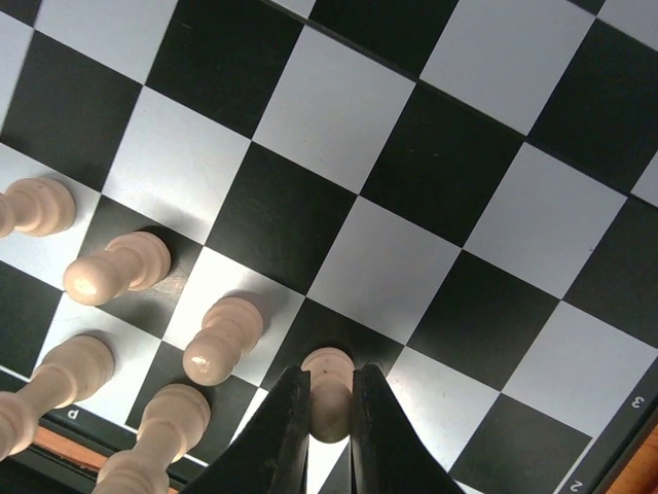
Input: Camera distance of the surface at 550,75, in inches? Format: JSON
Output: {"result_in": 3.9}
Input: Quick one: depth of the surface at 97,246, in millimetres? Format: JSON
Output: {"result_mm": 113}
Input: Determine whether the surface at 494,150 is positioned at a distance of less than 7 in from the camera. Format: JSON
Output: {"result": true}
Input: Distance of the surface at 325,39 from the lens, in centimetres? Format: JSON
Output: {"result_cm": 10.1}
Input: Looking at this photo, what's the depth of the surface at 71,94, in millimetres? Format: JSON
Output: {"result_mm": 106}
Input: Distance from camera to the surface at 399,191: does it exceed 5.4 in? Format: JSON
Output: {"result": false}
